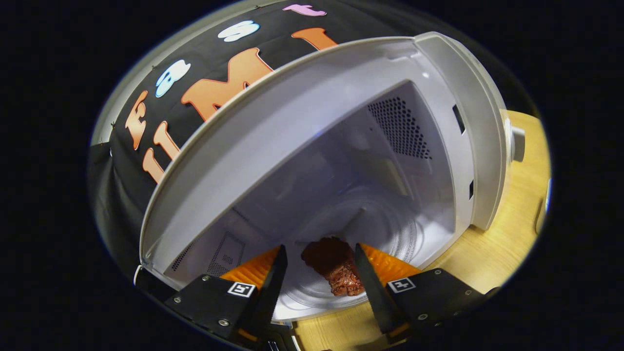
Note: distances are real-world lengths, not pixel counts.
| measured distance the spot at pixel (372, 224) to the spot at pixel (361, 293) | 12.1 centimeters. |
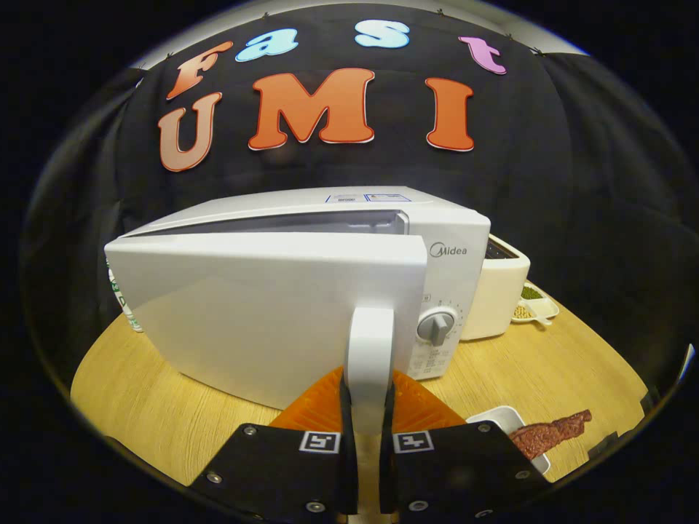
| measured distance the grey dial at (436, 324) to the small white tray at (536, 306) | 37.6 centimeters. |
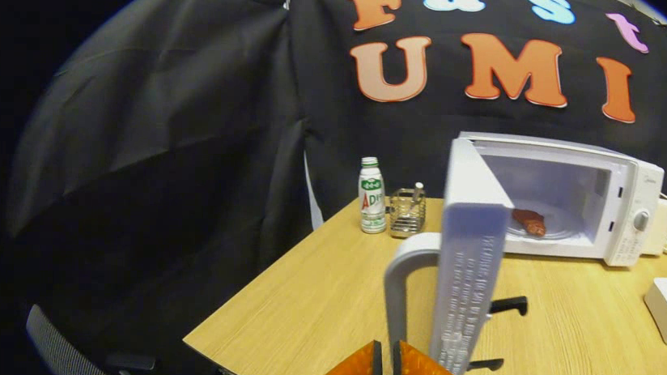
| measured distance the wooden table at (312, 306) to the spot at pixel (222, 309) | 16.8 centimeters. |
